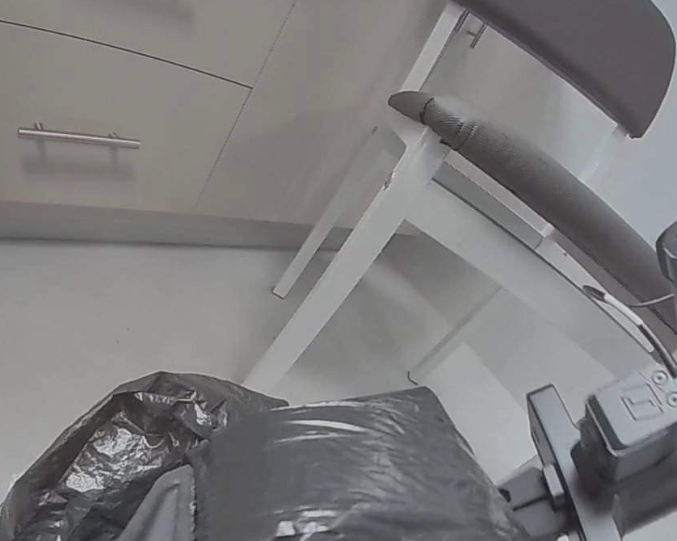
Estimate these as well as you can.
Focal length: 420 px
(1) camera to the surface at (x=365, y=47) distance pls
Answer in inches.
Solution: ~25.1 inches
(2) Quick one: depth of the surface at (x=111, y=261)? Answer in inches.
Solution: ~23.7 inches
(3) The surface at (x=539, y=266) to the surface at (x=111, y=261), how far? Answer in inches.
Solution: ~23.0 inches
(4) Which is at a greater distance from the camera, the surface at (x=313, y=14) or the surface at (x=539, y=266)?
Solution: the surface at (x=313, y=14)
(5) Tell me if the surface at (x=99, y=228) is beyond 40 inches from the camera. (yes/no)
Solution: no
